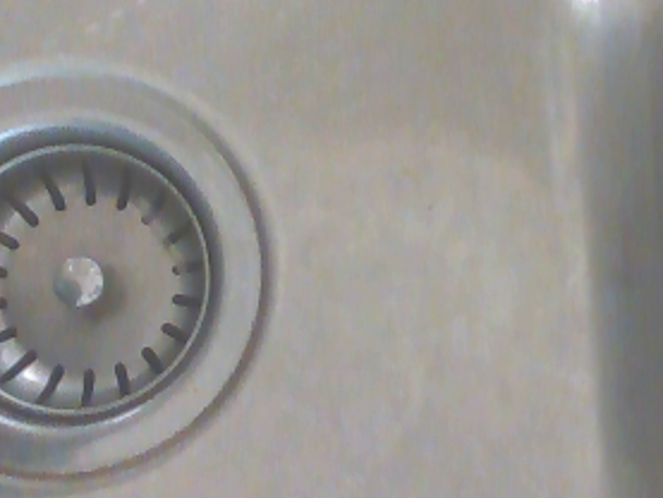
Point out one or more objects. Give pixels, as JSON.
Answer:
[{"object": "drain strainer", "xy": [80, 281]}]

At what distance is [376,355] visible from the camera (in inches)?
15.14

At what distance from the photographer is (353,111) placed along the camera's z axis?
15.41 inches

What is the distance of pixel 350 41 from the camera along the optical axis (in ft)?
1.290

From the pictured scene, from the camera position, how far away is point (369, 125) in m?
0.391

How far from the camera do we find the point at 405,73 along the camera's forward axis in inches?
15.42
